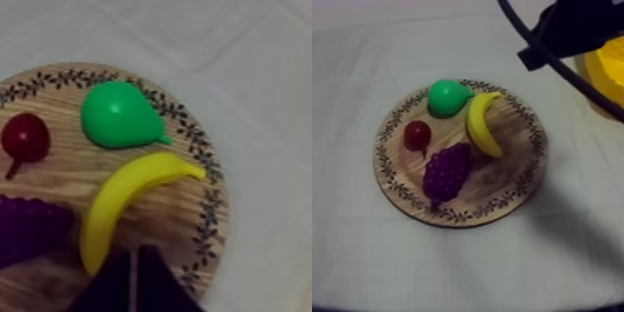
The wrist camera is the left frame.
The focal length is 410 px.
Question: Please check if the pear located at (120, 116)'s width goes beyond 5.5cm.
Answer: yep

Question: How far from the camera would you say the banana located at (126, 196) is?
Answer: 36.1cm

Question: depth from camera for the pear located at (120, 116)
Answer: 36.2cm

